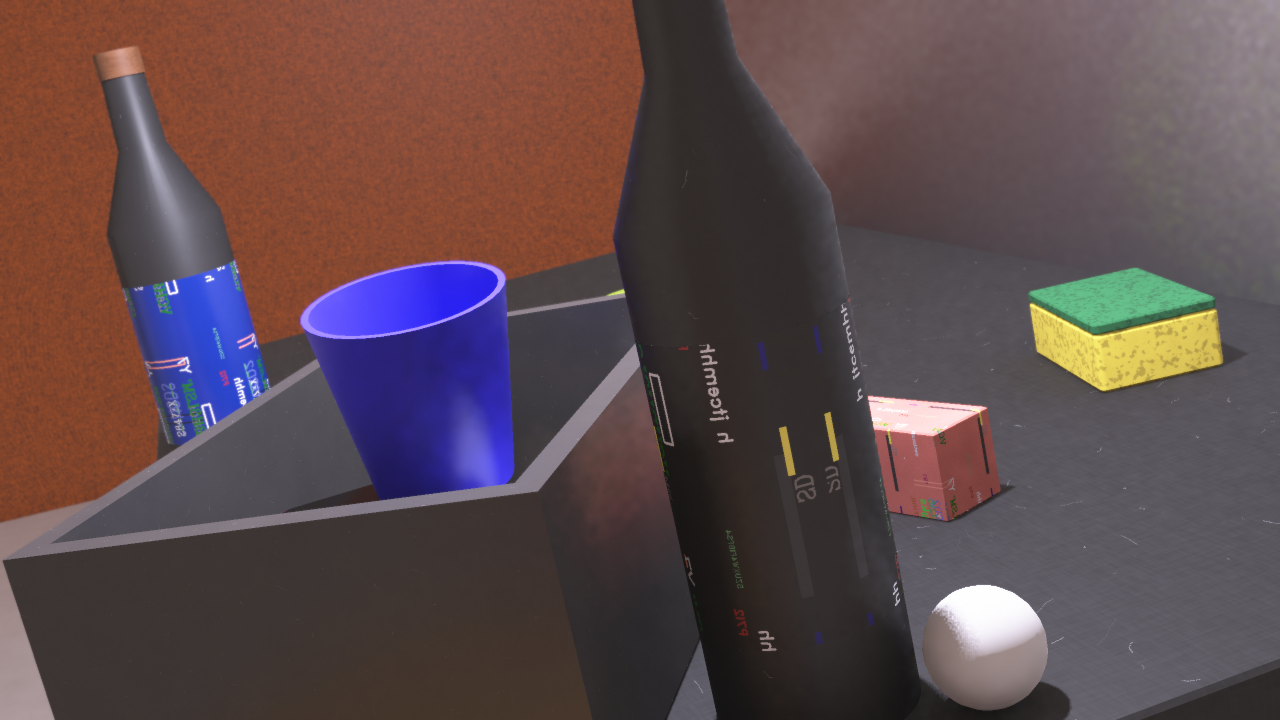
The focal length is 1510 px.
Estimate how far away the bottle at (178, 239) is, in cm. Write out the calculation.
Real size ≈ 7.4 cm
Endpoints: (113, 258), (224, 226)
Size in pixels = √((224 - 113)² + (258 - 226)²) = 116 px
Depth = focal length × real size / size in pixels = 1510 × 7.4 / 116 = 96.3 cm
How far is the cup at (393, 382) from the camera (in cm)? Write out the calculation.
Real size ≈ 7.4 cm
Endpoints: (331, 391), (509, 368)
Size in pixels = √((509 - 331)² + (391 - 368)²) = 179 px
Depth = focal length × real size / size in pixels = 1510 × 7.4 / 179 = 62.4 cm
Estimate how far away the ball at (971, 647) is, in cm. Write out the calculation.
Real size ≈ 4.2 cm
Endpoints: (922, 647), (1047, 647)
Size in pixels = 1047 - 922 = 125 px
Depth = focal length × real size / size in pixels = 1510 × 4.2 / 125 = 50.7 cm
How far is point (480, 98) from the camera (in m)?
3.649
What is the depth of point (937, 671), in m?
0.519
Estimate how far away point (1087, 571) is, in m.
0.621
